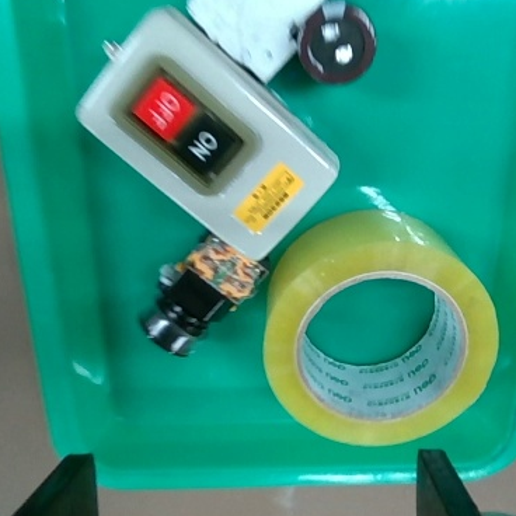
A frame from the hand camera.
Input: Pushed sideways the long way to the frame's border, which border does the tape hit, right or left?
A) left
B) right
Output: A) left
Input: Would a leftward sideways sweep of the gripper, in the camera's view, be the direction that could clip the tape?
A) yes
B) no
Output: B) no
